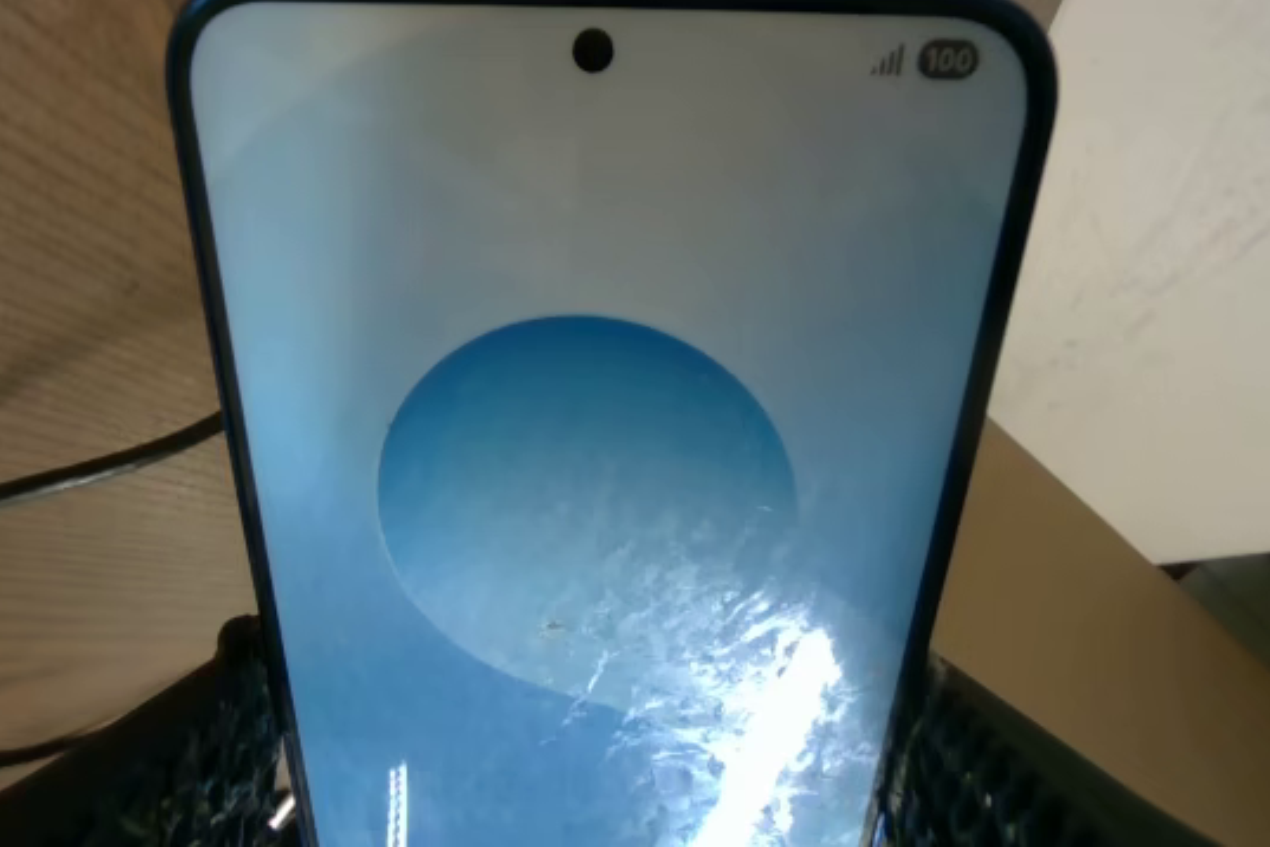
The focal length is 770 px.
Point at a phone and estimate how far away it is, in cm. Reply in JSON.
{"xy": [611, 230], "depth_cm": 7.0}
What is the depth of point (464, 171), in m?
0.068
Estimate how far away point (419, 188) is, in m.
0.069
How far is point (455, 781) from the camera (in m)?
0.096
